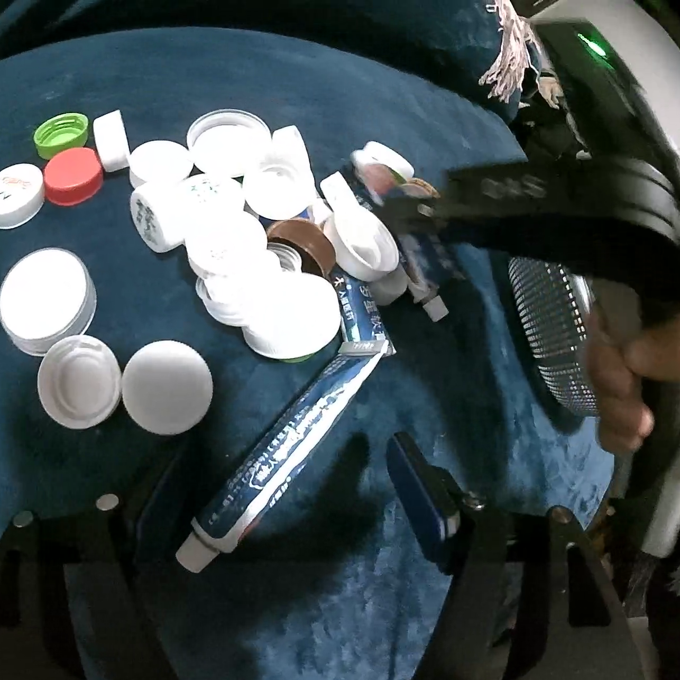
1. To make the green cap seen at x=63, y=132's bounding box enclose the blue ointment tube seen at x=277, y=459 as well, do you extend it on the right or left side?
Right
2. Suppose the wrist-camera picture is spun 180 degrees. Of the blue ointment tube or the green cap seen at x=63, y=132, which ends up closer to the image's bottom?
The green cap
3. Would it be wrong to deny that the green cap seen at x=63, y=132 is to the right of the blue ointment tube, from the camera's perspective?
No
